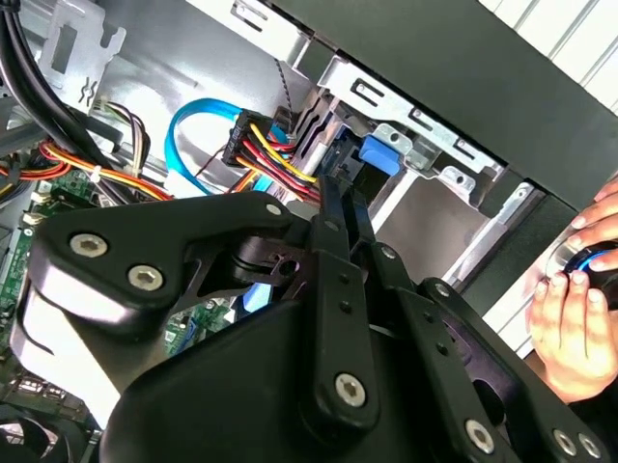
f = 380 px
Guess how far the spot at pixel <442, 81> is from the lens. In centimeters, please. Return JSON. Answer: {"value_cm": 13.1}
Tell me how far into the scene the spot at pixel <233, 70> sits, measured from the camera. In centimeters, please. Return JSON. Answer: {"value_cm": 28.1}
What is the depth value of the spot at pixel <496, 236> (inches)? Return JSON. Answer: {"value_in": 6.5}
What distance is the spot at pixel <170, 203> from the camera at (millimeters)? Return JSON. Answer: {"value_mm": 92}
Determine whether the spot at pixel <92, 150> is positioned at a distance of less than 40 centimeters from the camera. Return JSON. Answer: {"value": true}
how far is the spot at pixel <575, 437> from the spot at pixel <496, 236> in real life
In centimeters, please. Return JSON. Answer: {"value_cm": 9.9}
